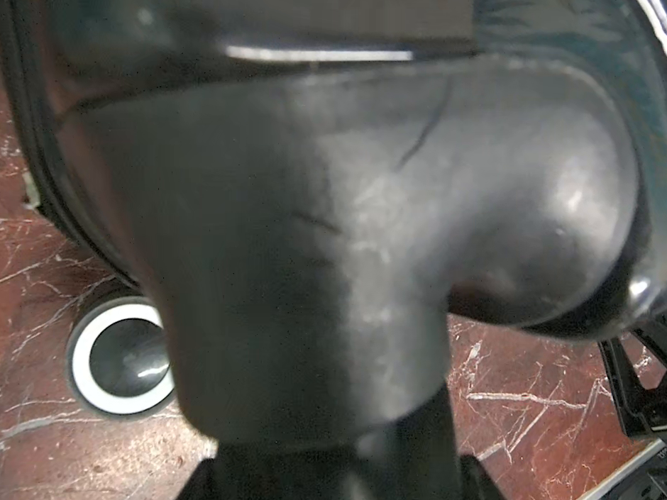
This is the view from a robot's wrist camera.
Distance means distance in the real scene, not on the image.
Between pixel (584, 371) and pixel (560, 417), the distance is five centimetres.
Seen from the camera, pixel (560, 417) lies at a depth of forty-three centimetres.
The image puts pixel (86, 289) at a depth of twenty-five centimetres.
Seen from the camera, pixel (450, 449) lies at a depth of eight centimetres.
